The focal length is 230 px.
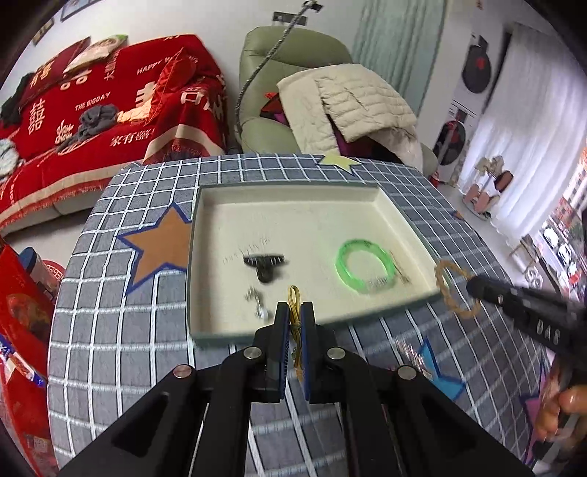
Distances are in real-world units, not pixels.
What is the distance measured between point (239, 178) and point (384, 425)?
0.39m

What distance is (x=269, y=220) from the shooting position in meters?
0.30

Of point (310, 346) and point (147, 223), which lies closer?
point (310, 346)

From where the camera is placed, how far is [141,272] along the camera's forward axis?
216 mm

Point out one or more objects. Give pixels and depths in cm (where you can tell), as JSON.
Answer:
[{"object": "black hair clip", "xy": [265, 265], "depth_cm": 23.3}, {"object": "green bangle", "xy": [363, 266]}, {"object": "grey checked cloth", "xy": [110, 330], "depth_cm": 16.2}, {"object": "thin yellow cord bracelet", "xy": [296, 323]}]

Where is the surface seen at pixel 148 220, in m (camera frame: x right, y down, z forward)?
(-0.209, -0.044, 0.270)

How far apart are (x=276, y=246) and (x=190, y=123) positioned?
746mm

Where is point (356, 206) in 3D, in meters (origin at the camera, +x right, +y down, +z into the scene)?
(0.100, -0.073, 0.360)

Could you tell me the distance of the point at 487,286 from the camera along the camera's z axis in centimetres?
13.6

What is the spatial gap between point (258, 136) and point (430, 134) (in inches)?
48.63

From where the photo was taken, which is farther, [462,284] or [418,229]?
[418,229]

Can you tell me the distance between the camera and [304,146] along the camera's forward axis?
2.109 ft

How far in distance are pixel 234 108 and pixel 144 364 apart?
63.80 inches

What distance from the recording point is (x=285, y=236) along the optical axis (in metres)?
0.28

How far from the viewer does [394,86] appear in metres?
1.02

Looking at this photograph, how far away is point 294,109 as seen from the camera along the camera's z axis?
678mm

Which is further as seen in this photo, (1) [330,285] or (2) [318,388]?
(1) [330,285]

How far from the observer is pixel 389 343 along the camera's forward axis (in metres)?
0.21
